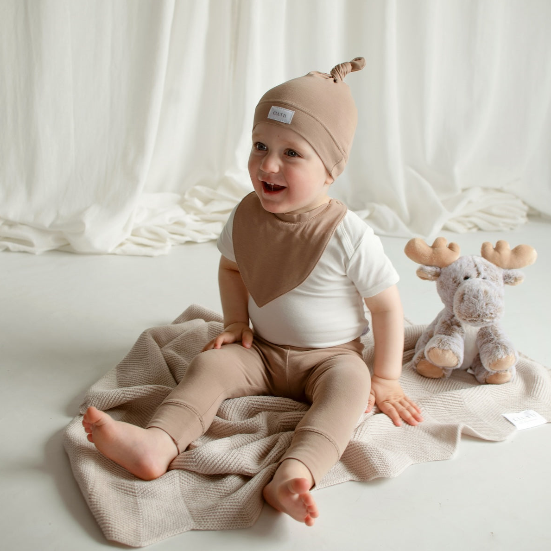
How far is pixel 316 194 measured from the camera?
3.76 feet

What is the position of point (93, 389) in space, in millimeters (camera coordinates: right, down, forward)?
(-336, 211, 1215)

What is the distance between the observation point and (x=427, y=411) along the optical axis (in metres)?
1.23

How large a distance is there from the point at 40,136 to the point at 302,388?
125cm

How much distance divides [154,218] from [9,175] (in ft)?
1.50

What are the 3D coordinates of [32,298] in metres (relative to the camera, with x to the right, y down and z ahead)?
(-0.62, 0.06, 1.67)

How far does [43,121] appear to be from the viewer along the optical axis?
1.98 meters

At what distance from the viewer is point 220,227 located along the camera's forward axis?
86.7 inches

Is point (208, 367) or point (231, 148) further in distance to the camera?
point (231, 148)

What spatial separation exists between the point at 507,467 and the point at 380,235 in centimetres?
124

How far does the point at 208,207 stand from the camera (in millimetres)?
2225

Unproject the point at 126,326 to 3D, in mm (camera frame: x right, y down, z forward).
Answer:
(-352, 120, 1556)

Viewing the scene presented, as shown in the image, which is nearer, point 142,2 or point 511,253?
point 511,253

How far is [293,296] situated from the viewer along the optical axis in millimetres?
1198

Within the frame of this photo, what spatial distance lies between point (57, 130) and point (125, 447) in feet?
4.26

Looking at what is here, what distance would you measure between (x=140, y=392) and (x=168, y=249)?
2.92 ft

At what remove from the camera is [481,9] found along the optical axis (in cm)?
227

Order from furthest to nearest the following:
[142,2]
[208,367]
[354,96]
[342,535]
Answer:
[354,96] → [142,2] → [208,367] → [342,535]

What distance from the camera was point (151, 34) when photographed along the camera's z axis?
1.97m

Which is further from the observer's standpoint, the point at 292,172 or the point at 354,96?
the point at 354,96

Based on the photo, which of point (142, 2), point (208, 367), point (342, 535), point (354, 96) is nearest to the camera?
point (342, 535)

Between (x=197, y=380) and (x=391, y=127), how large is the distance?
1.45 m

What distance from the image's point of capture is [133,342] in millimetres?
1479
